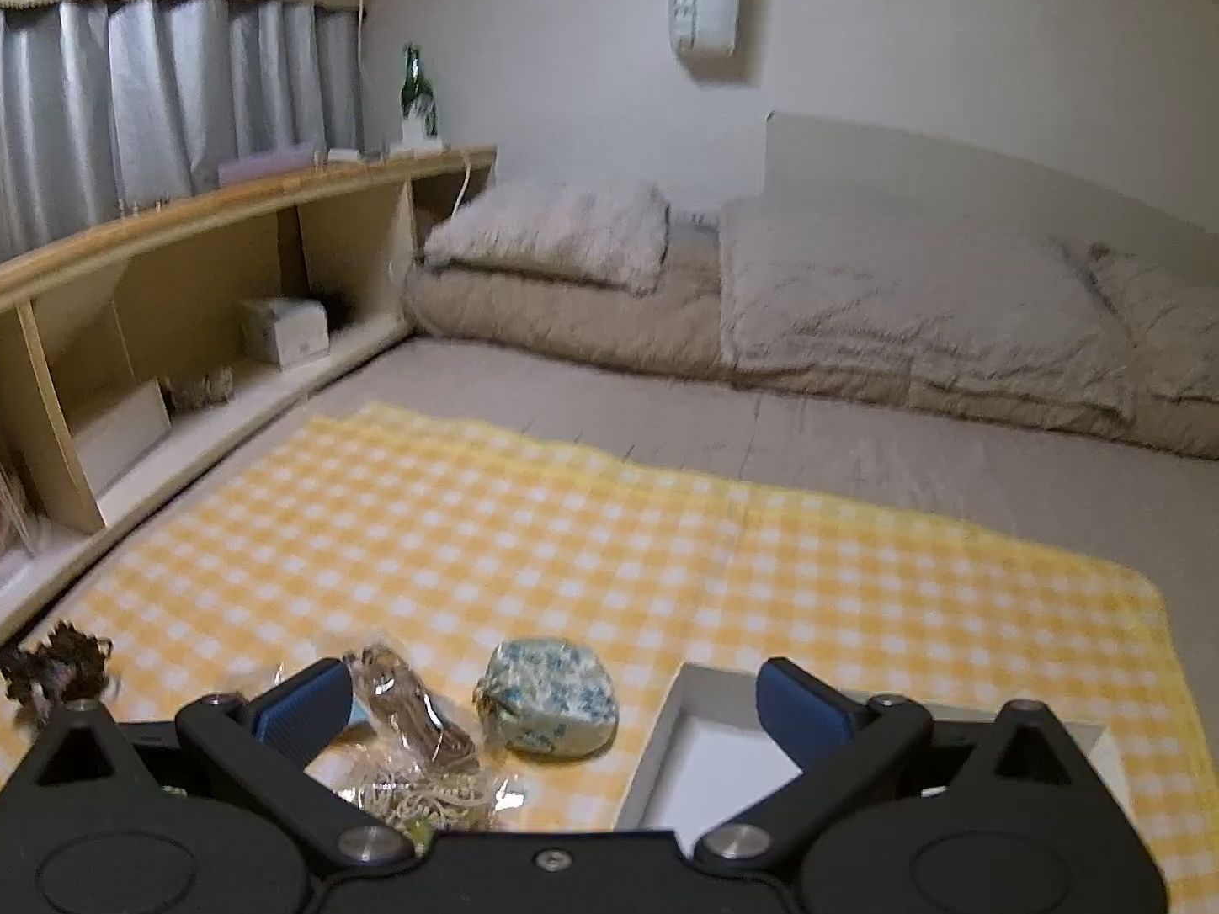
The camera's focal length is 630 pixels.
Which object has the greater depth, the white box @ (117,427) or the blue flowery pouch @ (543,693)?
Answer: white box
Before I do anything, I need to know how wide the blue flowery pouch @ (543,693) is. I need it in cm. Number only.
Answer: 9.5
